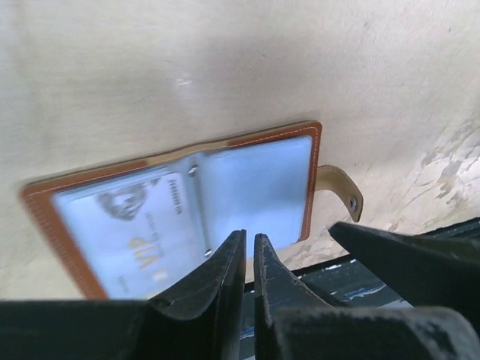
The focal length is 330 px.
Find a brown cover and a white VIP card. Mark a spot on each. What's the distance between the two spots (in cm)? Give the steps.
Brown cover: pixel (37, 192), depth ~ 14.9 cm
White VIP card: pixel (126, 214), depth ~ 17.0 cm
Offset across the image ~ 3.5 cm
Depth offset = 17.0 - 14.9 = 2.1 cm
Straight-line distance = sqrt(offset across the image**2 + depth offset**2) = sqrt(3.5**2 + 2.1**2) = 4.1 cm
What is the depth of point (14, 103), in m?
0.129
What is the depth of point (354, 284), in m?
0.353
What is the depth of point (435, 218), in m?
0.357
